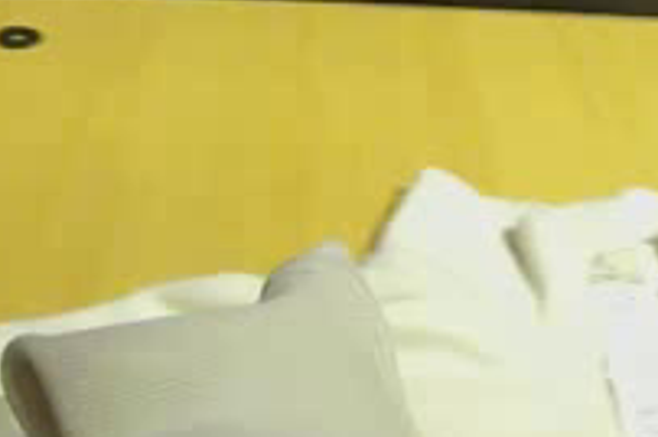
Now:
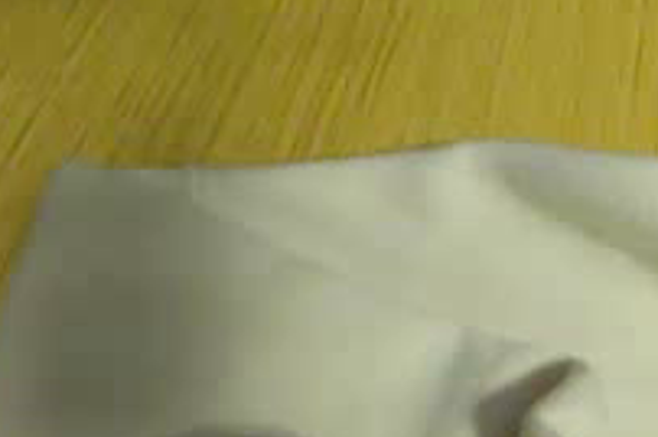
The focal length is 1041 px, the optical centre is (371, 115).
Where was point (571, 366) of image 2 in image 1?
[210, 390]
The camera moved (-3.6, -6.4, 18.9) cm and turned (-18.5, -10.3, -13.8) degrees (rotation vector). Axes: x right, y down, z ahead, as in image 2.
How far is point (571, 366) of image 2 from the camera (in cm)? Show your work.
Same point in image 1: (210, 390)
Lens distortion: too large to triangulate
Depth by eye ≈ 17.0 cm
